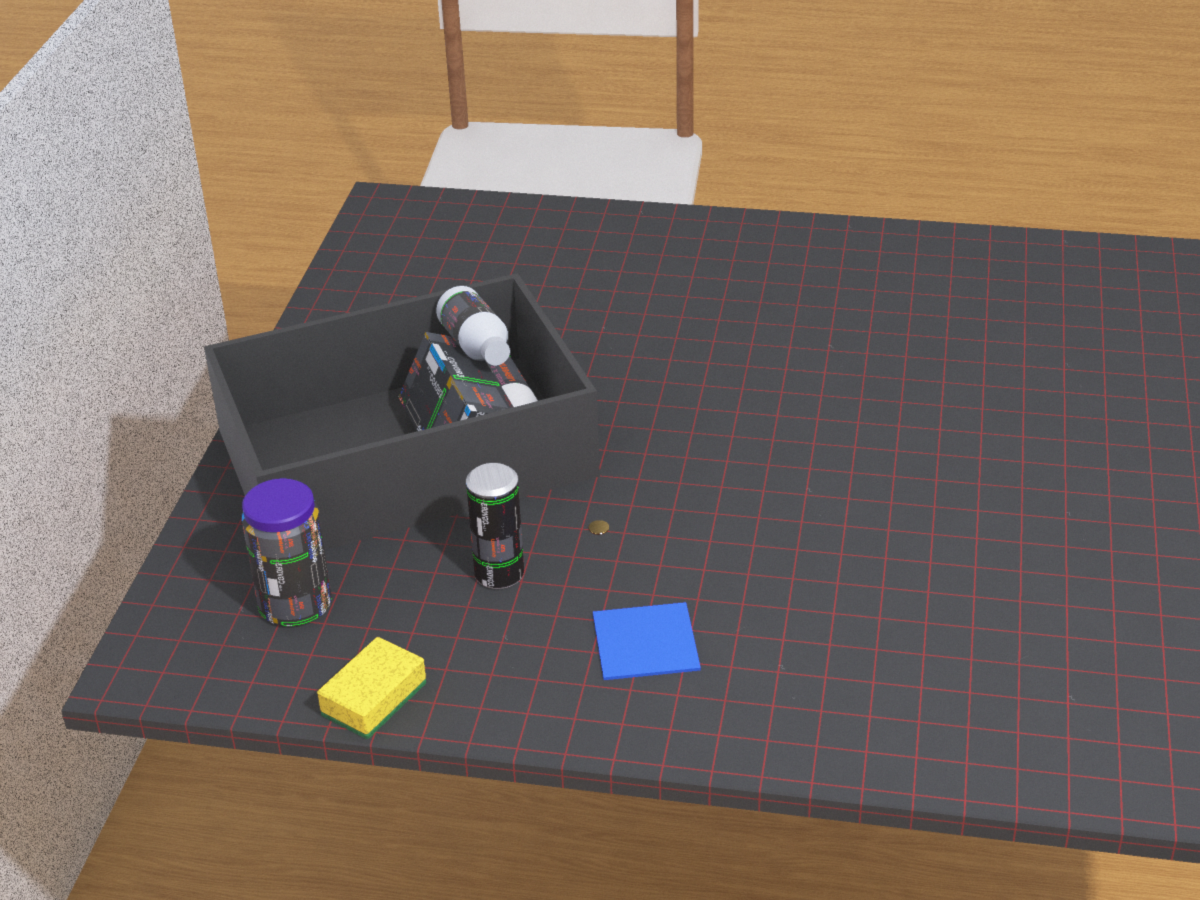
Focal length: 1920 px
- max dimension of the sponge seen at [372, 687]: 10 cm
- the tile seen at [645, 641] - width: 10 cm
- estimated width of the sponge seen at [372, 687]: 7 cm
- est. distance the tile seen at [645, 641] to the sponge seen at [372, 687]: 28 cm
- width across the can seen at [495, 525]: 5 cm
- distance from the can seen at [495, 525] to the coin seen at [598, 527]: 17 cm
